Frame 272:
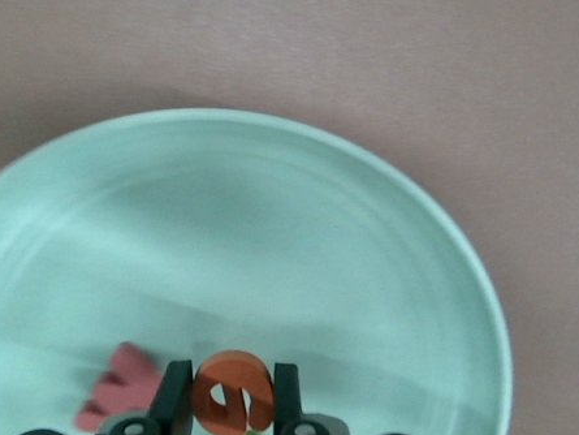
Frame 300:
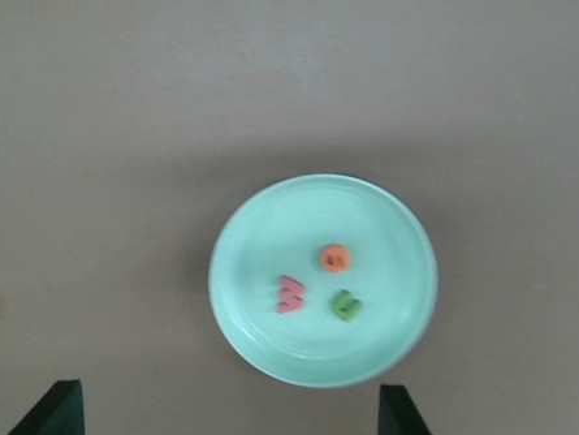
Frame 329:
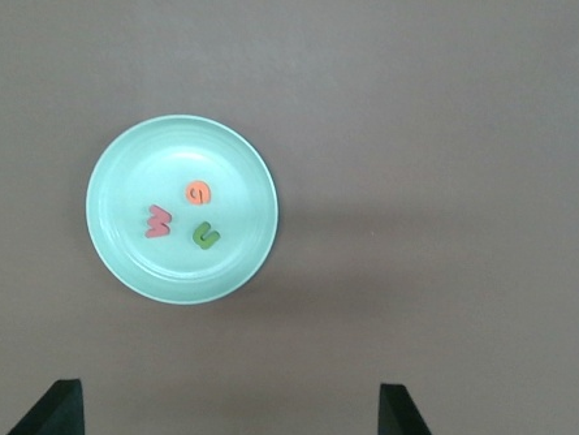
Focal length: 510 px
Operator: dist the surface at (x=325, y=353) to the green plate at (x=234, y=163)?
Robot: 9.3 in
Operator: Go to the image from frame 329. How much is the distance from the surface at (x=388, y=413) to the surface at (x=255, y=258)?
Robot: 15.8 in
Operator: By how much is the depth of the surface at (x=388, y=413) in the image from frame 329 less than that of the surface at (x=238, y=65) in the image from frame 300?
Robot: 11.6 in
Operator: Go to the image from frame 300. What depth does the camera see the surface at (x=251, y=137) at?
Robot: 17.5 in
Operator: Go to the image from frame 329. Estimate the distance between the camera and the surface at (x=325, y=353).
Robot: 22.5 in
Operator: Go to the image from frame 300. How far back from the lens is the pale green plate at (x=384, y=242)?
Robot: 18.1 in
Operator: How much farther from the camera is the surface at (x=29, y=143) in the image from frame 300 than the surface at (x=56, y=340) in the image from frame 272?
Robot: 10.6 in
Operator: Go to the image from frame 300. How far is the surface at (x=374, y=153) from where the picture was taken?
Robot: 17.6 in
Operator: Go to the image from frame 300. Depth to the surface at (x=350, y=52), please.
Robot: 16.9 in
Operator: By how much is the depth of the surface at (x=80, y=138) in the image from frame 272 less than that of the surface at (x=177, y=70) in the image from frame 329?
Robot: 14.8 in
